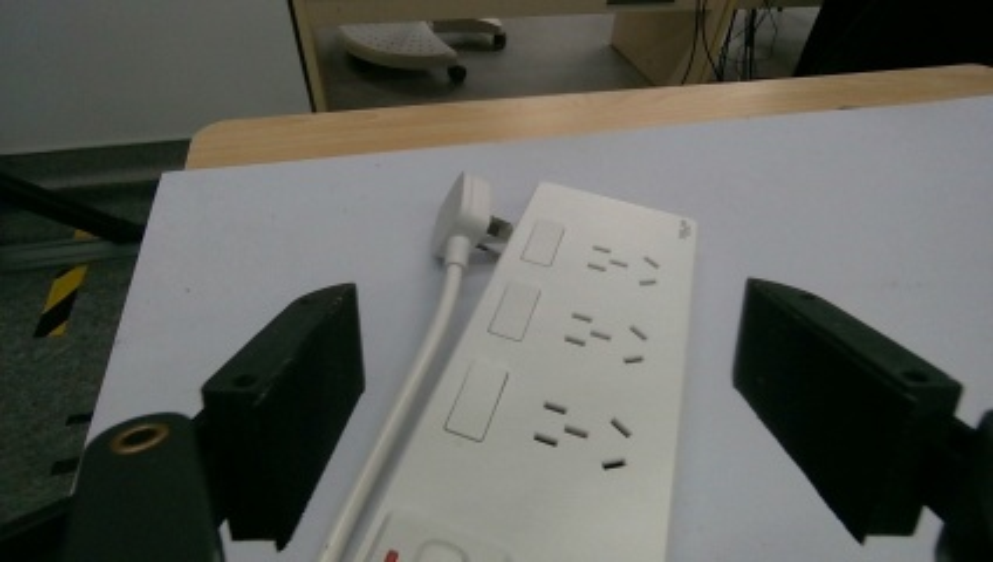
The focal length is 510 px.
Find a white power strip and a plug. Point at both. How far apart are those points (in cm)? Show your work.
White power strip: pixel (528, 478), depth ≈ 16.0 cm
Plug: pixel (467, 223), depth ≈ 23.7 cm
Gap across the image ≈ 9.2 cm
Depth gap = 23.7 - 16.0 = 7.7 cm
Distance = sqrt(gap across the image^2 + depth gap^2) = sqrt(9.2^2 + 7.7^2) = 12.0 cm
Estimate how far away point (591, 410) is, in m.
0.18
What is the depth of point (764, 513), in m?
0.18
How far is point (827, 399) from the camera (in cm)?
7.7
